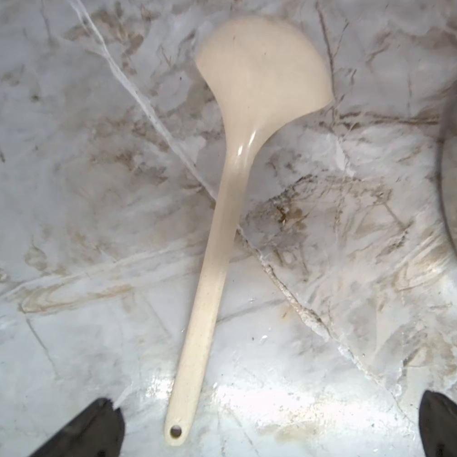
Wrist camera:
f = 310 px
Along the tool axis, the spoon @ <218, 246> sits beyond the tool tip by 11.2 centimetres.
The left/right gap between the gripper fingers and the spoon @ <218, 246> measures 3.4 centimetres left.
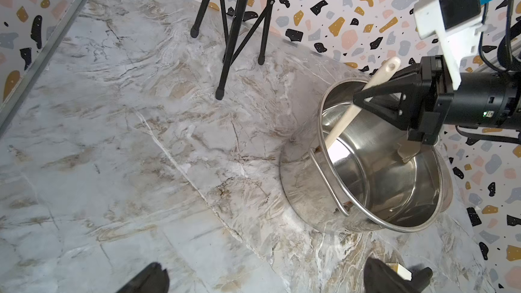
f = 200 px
Along the tool axis, the cream-white ladle-like spoon @ <345, 121> sits beyond the tool tip by 25.2 centimetres.
The left/right gap between the gripper fingers and the cream-white ladle-like spoon @ <345, 121> measures 12.8 centimetres right.
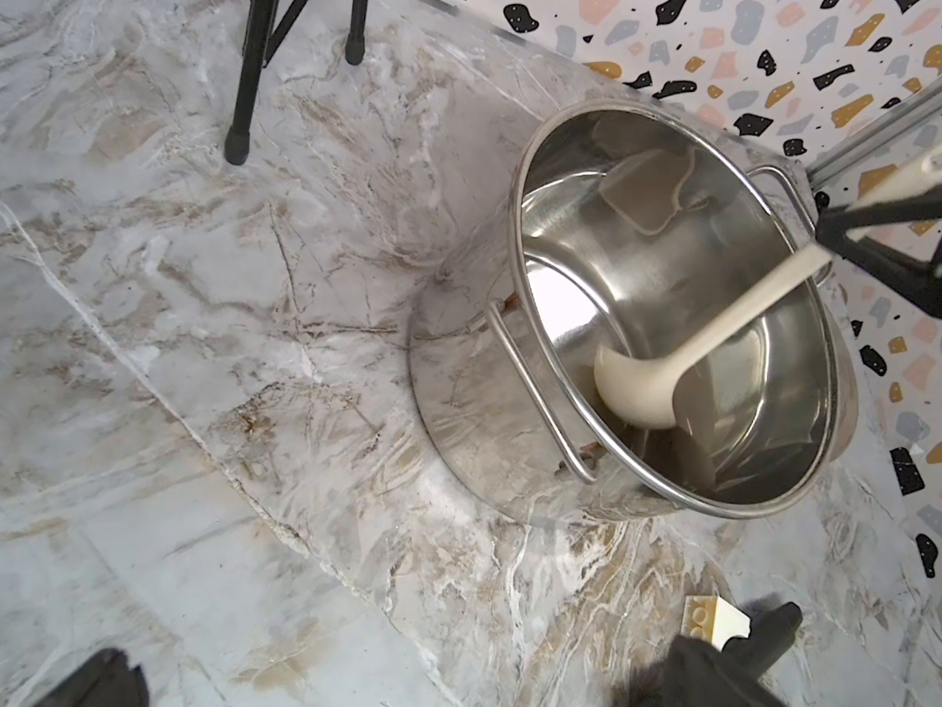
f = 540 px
Along the tool axis, the cream-white spoon @ <639, 386> sits beyond the tool tip by 30.6 centimetres.
The left/right gap between the gripper fingers and the cream-white spoon @ <639, 386> measures 18.3 centimetres right.
